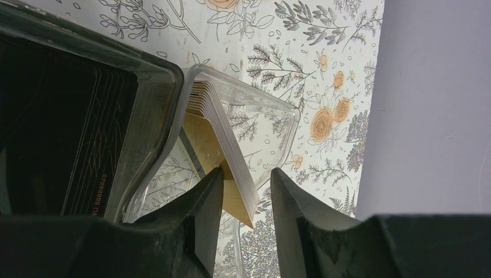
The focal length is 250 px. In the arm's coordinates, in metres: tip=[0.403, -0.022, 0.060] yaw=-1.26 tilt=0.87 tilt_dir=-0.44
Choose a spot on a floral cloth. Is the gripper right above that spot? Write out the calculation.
Floral cloth: at (295, 46)
Spot straight below the gripper: (242, 170)
Error right in the picture ≈ 0.103 m
Error up in the picture ≈ 0.078 m
Picture right, in the arm's axes = (cos(yaw), sin(yaw)) = (cos(-1.26), sin(-1.26)) = (0.306, -0.952)
Picture up, in the arm's axes = (-sin(yaw), cos(yaw)) = (0.952, 0.306)
Move = error right × picture right + error up × picture up = 0.103 × (0.306, -0.952) + 0.078 × (0.952, 0.306) = (0.106, -0.074) m
Goal = tip + move = (0.403, -0.022) + (0.106, -0.074) = (0.509, -0.096) m
Distance to move = √(0.106² + (-0.074)²) = 0.129 m
Lined up (within 0.02 m)? 0.129 ≥ 0.02, so no
